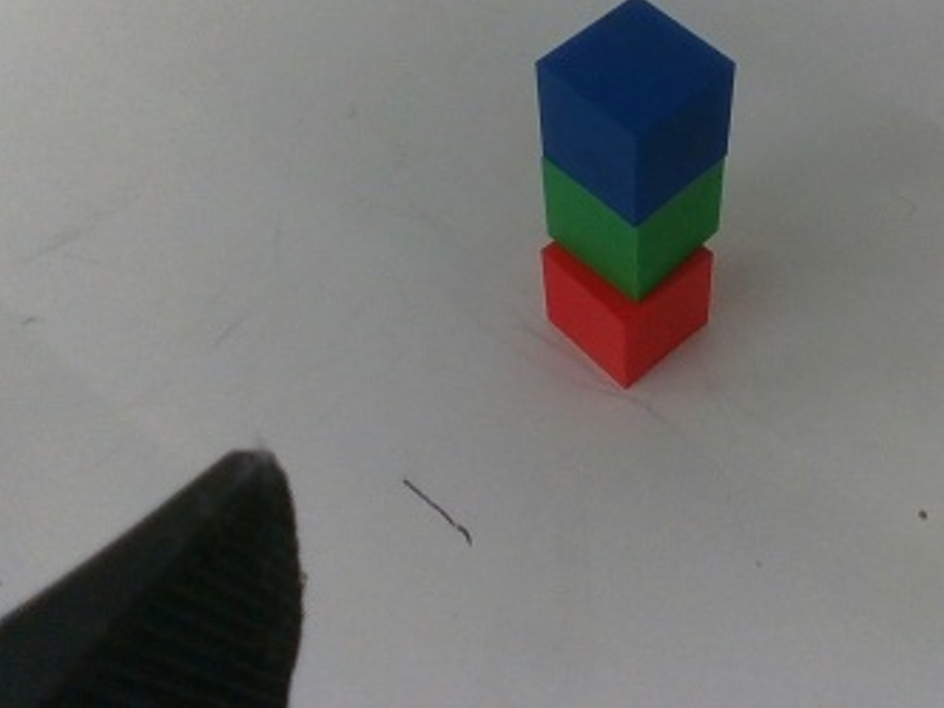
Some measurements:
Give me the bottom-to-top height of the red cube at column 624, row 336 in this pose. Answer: Its top is 1.9 inches up.
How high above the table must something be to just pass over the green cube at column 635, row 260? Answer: Its top is 3.8 inches up.
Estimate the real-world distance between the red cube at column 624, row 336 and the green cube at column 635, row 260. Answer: Best guess: 1.7 inches.
